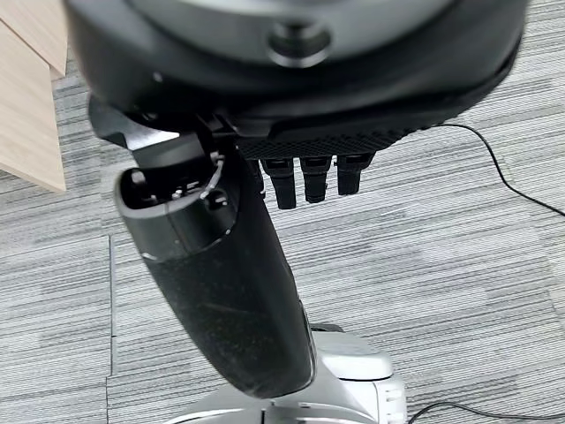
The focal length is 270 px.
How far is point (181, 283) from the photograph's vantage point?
0.077 metres

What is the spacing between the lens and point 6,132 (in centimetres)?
57.6

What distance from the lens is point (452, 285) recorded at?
554 millimetres

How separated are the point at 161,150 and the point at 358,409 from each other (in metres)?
0.186

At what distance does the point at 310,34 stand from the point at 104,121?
50mm

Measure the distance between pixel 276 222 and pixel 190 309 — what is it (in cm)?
54.1

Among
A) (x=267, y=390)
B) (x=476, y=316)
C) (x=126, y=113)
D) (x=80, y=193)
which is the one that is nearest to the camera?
(x=126, y=113)

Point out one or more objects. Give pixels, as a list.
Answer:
- cabinet door (31, 98)

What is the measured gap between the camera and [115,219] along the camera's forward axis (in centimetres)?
65.2

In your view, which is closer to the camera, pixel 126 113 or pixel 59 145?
pixel 126 113

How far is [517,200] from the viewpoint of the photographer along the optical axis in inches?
22.80

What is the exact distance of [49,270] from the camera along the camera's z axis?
2.099ft

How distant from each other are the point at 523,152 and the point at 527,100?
0.137 metres

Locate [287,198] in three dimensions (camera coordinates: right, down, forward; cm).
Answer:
(0.3, -1.4, 16.3)

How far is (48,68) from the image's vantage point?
769mm

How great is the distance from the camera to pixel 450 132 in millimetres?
629

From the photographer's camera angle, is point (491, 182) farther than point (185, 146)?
Yes

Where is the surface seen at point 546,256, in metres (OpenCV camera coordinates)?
(0.546, 0.074, 0.548)
